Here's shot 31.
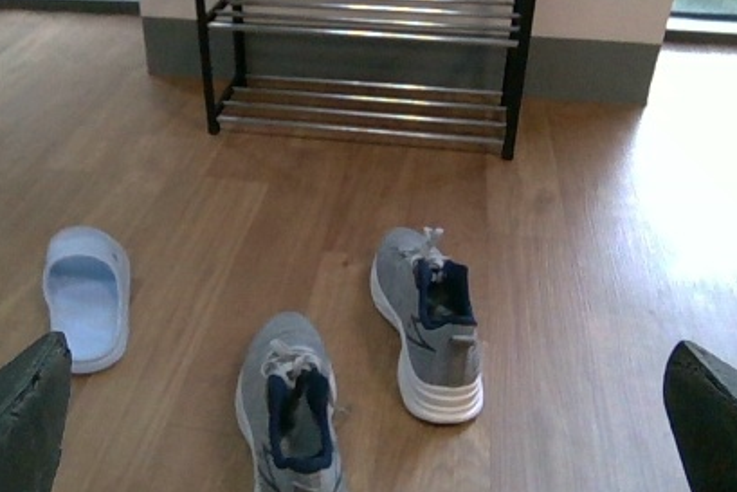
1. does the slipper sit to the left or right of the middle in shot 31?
Left.
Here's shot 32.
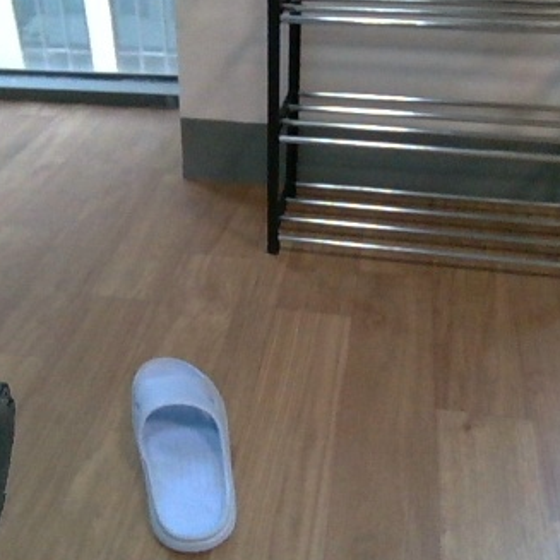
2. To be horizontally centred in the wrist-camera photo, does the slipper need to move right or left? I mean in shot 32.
Right.
